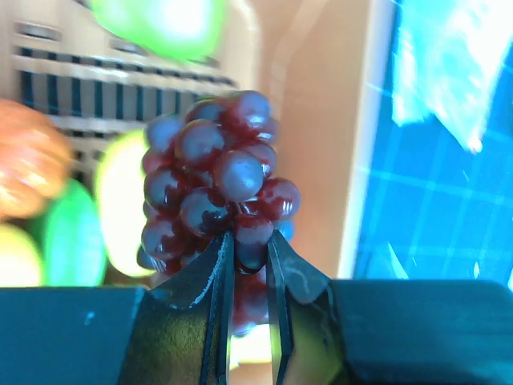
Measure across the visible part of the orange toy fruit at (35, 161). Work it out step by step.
True span ≈ 6.8 cm
Endpoints: (35, 111), (35, 214)
Span in pixels = 214 - 111 = 103 px
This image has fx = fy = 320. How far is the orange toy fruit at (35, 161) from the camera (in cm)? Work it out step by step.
Depth = focal length · true span / span in pixels = 320 · 6.8 / 103 = 21.1 cm
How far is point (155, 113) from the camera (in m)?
0.283
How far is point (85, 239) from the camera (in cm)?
23.6
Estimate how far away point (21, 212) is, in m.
0.198
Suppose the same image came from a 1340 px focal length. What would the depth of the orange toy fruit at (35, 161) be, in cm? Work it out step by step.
Depth = focal length · true span / span in pixels = 1340 · 6.8 / 103 = 88.5 cm
